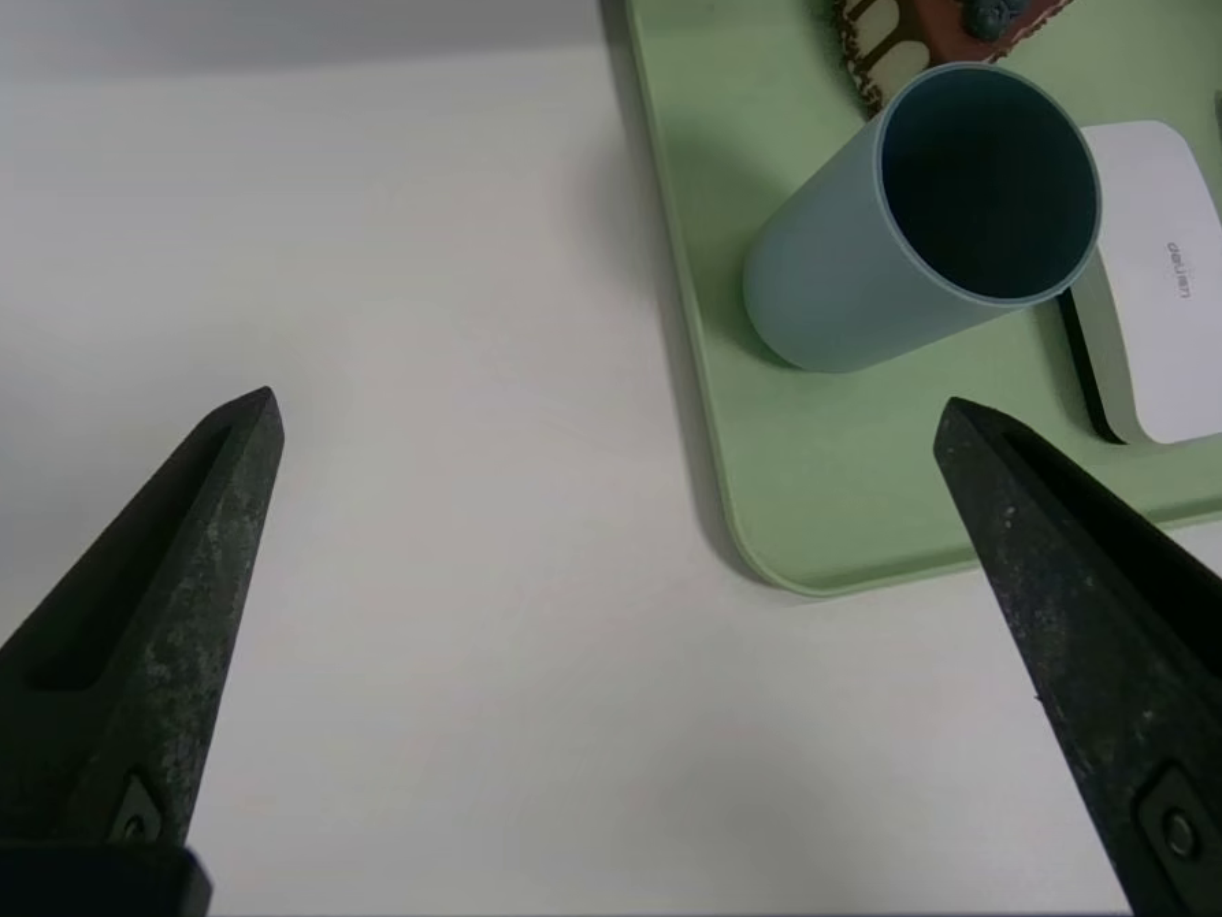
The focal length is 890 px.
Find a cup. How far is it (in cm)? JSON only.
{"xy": [961, 147], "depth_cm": 27.7}
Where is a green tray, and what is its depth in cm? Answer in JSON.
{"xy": [1199, 23], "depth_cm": 40.2}
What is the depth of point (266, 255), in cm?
31.1
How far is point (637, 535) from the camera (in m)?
0.319
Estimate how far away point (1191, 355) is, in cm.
33.5
